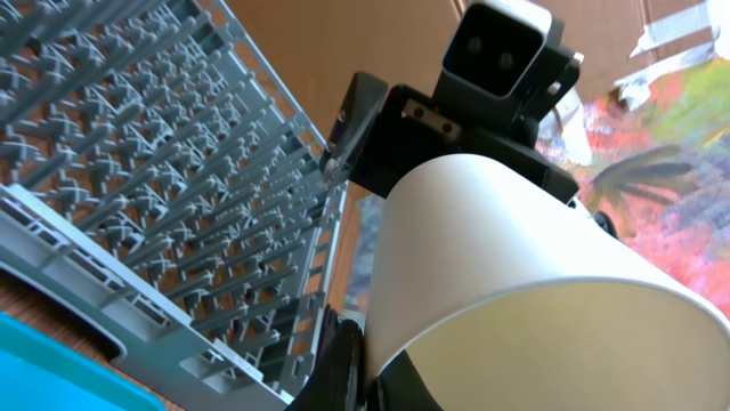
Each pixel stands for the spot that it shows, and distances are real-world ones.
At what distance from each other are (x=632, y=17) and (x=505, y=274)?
0.929 m

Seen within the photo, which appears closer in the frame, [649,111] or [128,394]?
[128,394]

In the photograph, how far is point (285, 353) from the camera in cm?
46.1

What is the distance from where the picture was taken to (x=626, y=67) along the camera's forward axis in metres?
0.788

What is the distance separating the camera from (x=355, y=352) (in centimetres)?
7.5

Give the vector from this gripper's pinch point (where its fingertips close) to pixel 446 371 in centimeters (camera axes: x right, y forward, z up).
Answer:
(2.8, 3.0, -2.2)

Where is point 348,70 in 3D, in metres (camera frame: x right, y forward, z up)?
(-0.040, 0.827, 0.304)

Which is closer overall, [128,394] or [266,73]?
[128,394]

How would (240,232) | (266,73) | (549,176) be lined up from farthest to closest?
(266,73)
(240,232)
(549,176)

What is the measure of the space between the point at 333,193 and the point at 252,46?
296 millimetres

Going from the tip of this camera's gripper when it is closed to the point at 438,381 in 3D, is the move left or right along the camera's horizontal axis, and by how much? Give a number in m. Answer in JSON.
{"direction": "right", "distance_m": 0.025}

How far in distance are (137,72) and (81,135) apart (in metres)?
0.135

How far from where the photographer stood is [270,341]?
0.415 m

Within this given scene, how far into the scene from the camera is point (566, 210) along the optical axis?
9.4cm

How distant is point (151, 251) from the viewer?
0.343 m

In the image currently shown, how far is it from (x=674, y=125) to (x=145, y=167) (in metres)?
1.067

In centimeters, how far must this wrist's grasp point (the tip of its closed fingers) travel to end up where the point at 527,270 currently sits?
4.8

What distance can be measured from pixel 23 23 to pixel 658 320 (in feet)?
1.682

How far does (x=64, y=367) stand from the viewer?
301 mm

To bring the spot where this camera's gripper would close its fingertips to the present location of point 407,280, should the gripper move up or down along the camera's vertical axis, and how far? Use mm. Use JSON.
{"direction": "up", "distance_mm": 17}

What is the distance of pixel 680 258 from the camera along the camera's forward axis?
3.371 feet

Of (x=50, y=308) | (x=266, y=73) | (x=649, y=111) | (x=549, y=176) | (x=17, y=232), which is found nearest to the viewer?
(x=549, y=176)

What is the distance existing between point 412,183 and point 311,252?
48.5cm

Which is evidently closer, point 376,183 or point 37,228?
point 376,183

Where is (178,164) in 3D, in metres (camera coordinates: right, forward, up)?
(-0.252, 0.495, 0.056)

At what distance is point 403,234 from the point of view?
10.3 centimetres

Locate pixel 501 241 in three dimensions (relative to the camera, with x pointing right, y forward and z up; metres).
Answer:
(0.028, 0.077, -0.007)
